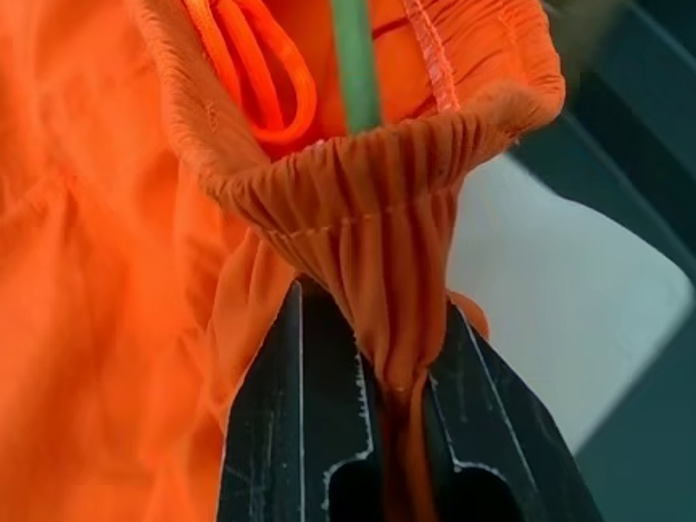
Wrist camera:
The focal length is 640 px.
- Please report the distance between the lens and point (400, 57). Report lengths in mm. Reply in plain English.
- Measured from the camera, point (400, 57) is 108 millimeters away.
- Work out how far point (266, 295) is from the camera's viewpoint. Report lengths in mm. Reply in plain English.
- The camera is separated from point (266, 295) by 98 millimeters.
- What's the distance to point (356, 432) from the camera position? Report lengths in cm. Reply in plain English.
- In camera coordinates, point (356, 432) has a depth of 6.2 centimeters.
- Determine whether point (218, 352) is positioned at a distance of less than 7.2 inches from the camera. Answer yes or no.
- yes
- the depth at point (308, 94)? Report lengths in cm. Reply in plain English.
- The z-distance from the camera to point (308, 94) is 10.4 centimeters.
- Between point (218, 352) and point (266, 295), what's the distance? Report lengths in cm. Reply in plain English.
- As the crow flies, point (218, 352) to point (266, 295) is 1.4 centimeters.
